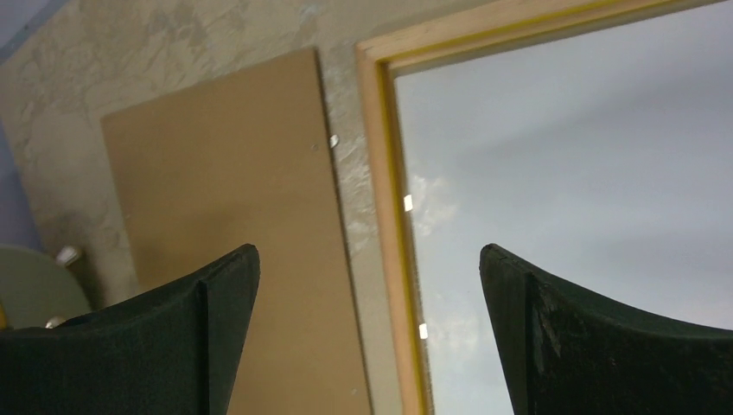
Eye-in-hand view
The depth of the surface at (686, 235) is 204 mm.
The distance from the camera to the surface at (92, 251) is 498 mm.
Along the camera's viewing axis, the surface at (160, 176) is 400 mm out.
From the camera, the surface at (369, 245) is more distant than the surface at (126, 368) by 228 mm.
